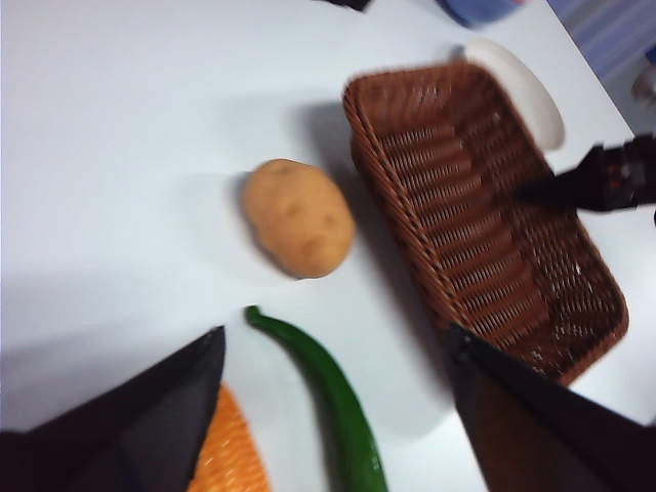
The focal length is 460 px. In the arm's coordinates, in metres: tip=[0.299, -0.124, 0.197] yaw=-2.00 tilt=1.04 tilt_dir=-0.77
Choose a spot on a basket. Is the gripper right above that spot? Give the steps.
Basket: pixel (514, 271)
Going straight down, the gripper lands at: (178, 448)
Error right in the picture ≈ 0.282 m
Error up in the picture ≈ 0.181 m
Picture right, in the arm's axes = (cos(yaw), sin(yaw)) = (cos(-2.00), sin(-2.00)) = (-0.416, -0.909)
Picture up, in the arm's axes = (-sin(yaw), cos(yaw)) = (0.909, -0.416)
Move = error right · picture right + error up · picture up = 0.282 · (-0.416, -0.909) + 0.181 · (0.909, -0.416) = (0.047, -0.332) m
Target = tip + move = (0.299, -0.124) + (0.047, -0.332) = (0.346, -0.456) m
Distance to move = √(0.047² + (-0.332)²) = 0.335 m
Lined up (within 0.02 m)? 0.335 ≥ 0.02, so no
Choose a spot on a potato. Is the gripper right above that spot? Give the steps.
Potato: pixel (297, 210)
Going straight down, the gripper lands at: (178, 448)
Error right in the picture ≈ 0.037 m
Error up in the picture ≈ 0.140 m
Picture right, in the arm's axes = (cos(yaw), sin(yaw)) = (cos(-2.00), sin(-2.00)) = (-0.416, -0.909)
Picture up, in the arm's axes = (-sin(yaw), cos(yaw)) = (0.909, -0.416)
Move = error right · picture right + error up · picture up = 0.037 · (-0.416, -0.909) + 0.140 · (0.909, -0.416) = (0.112, -0.092) m
Target = tip + move = (0.299, -0.124) + (0.112, -0.092) = (0.411, -0.216) m
Distance to move = √(0.112² + (-0.092)²) = 0.145 m
Lined up (within 0.02 m)? 0.145 ≥ 0.02, so no
